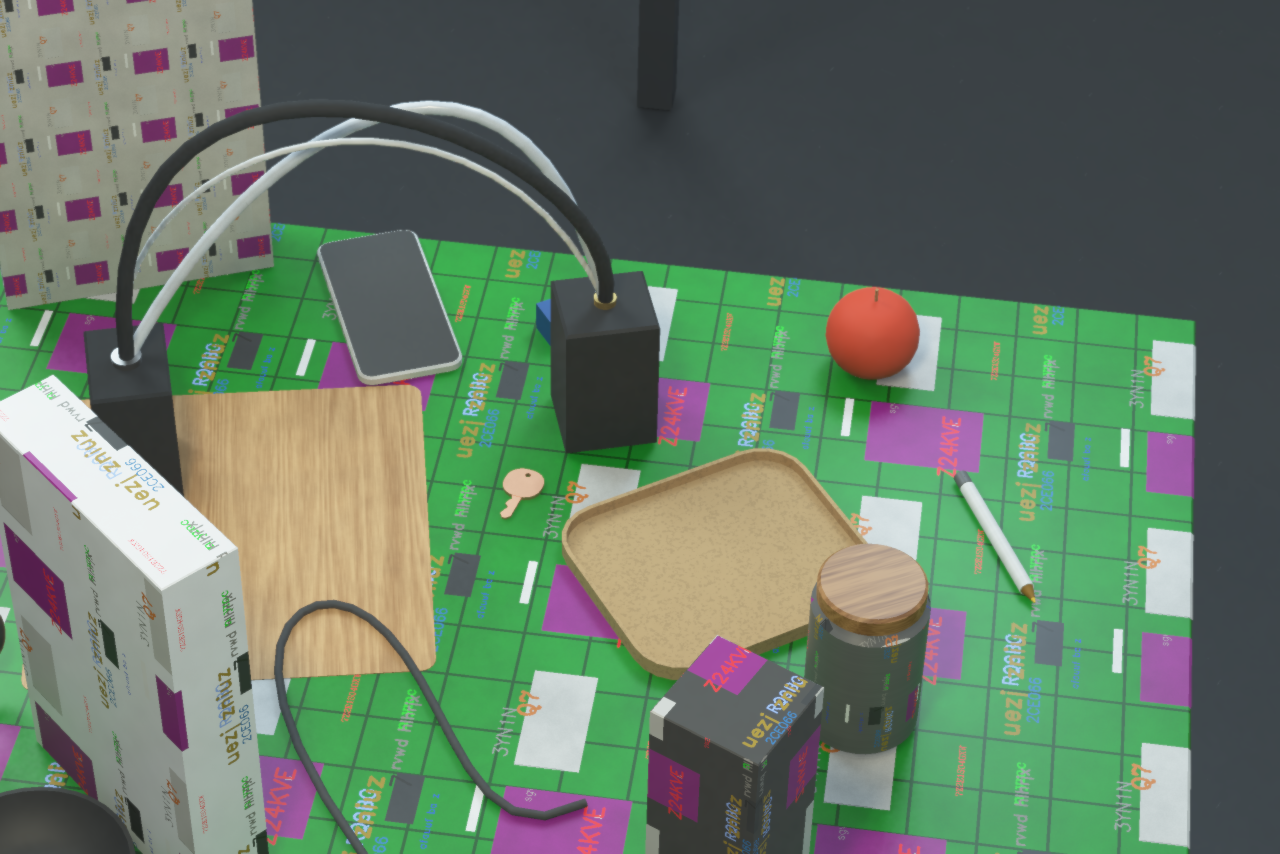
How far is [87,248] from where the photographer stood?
86.86 inches

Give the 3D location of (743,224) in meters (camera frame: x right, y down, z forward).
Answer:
(0.119, -0.233, 3.494)

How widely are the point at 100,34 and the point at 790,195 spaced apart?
5.081 ft

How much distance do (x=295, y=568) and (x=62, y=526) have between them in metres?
0.348

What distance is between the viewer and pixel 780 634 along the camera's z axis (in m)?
1.987

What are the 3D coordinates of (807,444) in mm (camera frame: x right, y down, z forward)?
(118, 12, 2137)

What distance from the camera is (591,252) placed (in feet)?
6.613

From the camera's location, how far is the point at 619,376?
6.830 feet

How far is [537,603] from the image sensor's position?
2019 millimetres

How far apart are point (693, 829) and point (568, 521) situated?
1.270ft

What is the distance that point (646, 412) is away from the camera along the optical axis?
2110mm

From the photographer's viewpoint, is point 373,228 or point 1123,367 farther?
point 373,228

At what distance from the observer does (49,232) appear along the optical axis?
2187 millimetres

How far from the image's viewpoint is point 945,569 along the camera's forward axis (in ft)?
6.726

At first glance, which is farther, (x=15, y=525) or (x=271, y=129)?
(x=271, y=129)

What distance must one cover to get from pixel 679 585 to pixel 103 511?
19.15 inches

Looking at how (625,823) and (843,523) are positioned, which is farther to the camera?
(843,523)
